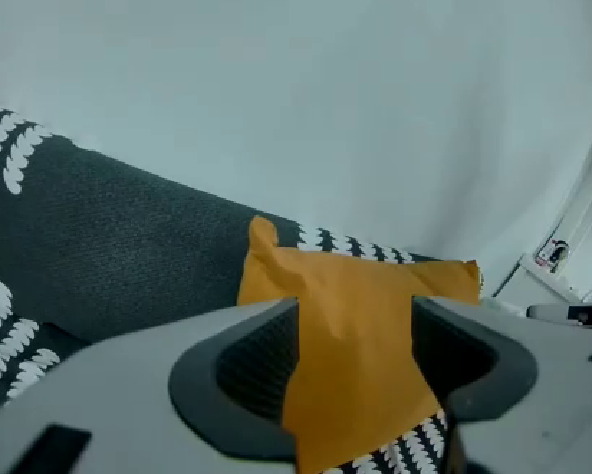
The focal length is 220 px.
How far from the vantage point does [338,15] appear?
0.720 feet

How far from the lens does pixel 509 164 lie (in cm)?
44.8

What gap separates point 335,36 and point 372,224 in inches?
14.65

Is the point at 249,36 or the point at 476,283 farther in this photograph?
the point at 476,283

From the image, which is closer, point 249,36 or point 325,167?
point 249,36

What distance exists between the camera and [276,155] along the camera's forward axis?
0.34 metres

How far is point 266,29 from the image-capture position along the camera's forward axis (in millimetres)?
227

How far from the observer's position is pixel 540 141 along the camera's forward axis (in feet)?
1.37

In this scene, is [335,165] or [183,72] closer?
[183,72]

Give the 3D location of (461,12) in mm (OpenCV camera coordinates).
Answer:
(309, -450, 201)

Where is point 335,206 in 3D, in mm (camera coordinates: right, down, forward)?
(74, -59, 408)

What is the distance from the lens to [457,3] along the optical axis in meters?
0.19

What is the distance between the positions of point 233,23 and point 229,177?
0.23 metres

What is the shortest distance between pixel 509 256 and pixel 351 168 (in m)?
1.09

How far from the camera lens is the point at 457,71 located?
11.00 inches

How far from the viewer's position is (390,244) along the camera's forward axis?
0.50m

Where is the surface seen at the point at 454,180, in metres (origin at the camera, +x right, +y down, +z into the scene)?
(0.399, -0.134, 0.437)

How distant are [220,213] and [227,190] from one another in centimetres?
4.4

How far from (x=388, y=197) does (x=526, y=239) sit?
109.5cm

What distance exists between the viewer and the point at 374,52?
0.843 ft

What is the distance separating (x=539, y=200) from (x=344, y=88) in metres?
1.12
